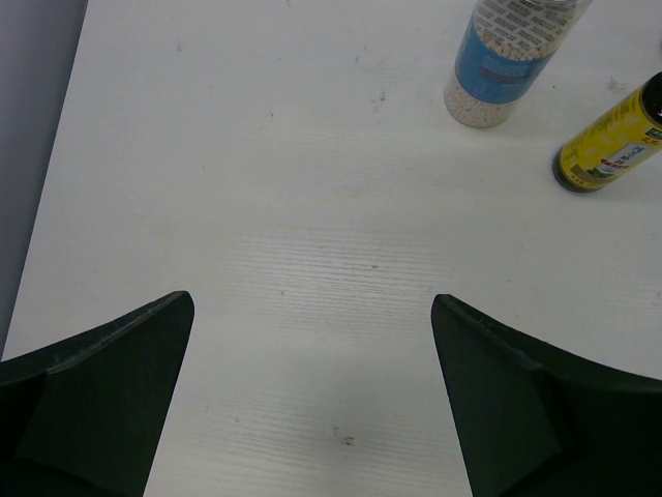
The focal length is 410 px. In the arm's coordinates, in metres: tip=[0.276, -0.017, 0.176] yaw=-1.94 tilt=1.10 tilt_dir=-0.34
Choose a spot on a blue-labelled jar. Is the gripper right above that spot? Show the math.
Blue-labelled jar: at (502, 62)
Where the gripper would land: (330, 324)
Gap right in the picture ≈ 0.111 m
Gap up in the picture ≈ 0.156 m
Picture right, in the arm's axes = (cos(yaw), sin(yaw)) = (cos(-1.94), sin(-1.94)) = (-0.361, -0.933)
Picture up, in the arm's axes = (-sin(yaw), cos(yaw)) = (0.933, -0.361)
Move = gap right × picture right + gap up × picture up = 0.111 × (-0.361, -0.933) + 0.156 × (0.933, -0.361) = (0.105, -0.160) m
New position = tip + move = (0.276, -0.017) + (0.105, -0.160) = (0.381, -0.177) m
Distance to move = √(0.105² + (-0.160)²) = 0.191 m
Lined up (within 0.02 m)? 0.191 ≥ 0.02, so no
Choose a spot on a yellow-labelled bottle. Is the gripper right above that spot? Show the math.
Yellow-labelled bottle: at (609, 146)
Where the gripper would land: (330, 324)
Gap right in the picture ≈ 0.180 m
Gap up in the picture ≈ 0.106 m
Picture right, in the arm's axes = (cos(yaw), sin(yaw)) = (cos(-1.94), sin(-1.94)) = (-0.361, -0.933)
Picture up, in the arm's axes = (-sin(yaw), cos(yaw)) = (0.933, -0.361)
Move = gap right × picture right + gap up × picture up = 0.180 × (-0.361, -0.933) + 0.106 × (0.933, -0.361) = (0.034, -0.206) m
New position = tip + move = (0.276, -0.017) + (0.034, -0.206) = (0.310, -0.223) m
Distance to move = √(0.034² + (-0.206)²) = 0.209 m
Lined up (within 0.02 m)? 0.209 ≥ 0.02, so no
